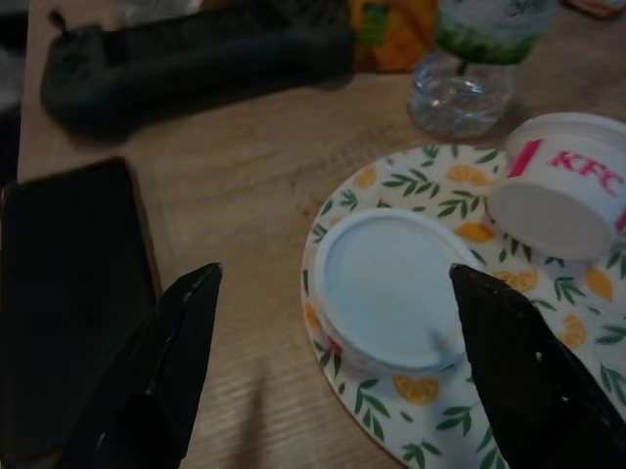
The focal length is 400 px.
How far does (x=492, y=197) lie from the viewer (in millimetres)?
184

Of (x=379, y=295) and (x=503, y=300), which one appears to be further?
(x=379, y=295)

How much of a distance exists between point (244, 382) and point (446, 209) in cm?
13.2

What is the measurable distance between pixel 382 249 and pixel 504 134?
5.81 inches

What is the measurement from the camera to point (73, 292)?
18.2 cm

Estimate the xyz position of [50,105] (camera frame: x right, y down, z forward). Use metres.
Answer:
(-0.150, -0.074, 0.224)

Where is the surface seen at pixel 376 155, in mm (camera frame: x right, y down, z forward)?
(37, -48, 237)

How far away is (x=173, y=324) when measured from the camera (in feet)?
0.245

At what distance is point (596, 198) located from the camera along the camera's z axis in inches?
5.93

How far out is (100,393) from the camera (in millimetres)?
63

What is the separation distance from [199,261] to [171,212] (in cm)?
3.7

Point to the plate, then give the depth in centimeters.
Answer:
(460,411), 15.6 centimeters

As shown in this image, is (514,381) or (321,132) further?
(321,132)

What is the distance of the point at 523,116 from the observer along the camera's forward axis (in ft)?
0.835

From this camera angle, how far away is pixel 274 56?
0.247 meters

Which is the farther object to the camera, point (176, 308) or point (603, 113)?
point (603, 113)

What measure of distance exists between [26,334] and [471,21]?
0.800ft

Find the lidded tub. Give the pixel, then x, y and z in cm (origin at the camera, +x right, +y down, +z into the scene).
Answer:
(386, 288), at (2.7, 2.0, 14.5)

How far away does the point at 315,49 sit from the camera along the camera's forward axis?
0.803ft
